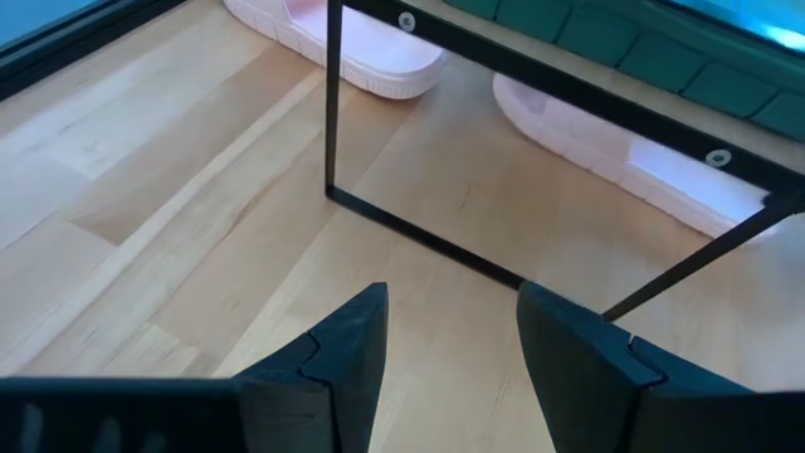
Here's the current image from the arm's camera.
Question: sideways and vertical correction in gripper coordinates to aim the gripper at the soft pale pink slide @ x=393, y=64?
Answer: 22 mm to the left, then 70 mm up.

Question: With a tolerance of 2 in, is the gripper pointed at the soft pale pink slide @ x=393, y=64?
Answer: No.

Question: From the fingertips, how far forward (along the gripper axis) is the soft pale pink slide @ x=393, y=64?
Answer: 269 mm.

